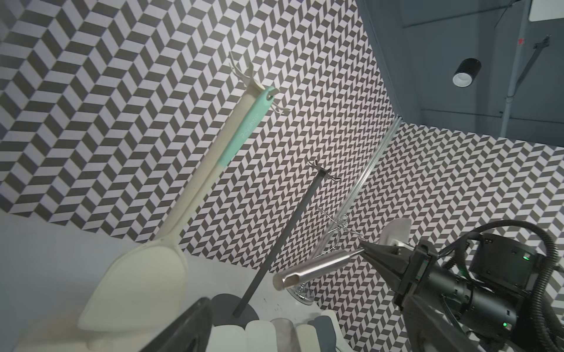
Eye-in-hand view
Q: Which way to the mint-green handle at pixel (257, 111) from the tool tip, left or right? Answer in a sentence.
A: Relative to the gripper, the mint-green handle is on the left.
Q: how far till the fingertips are even with the mint-green handle
I need it in cm. Answer in a sentence.
A: Counting only the direction the gripper points, the mint-green handle is ahead of the jaw tips by 20.5cm.
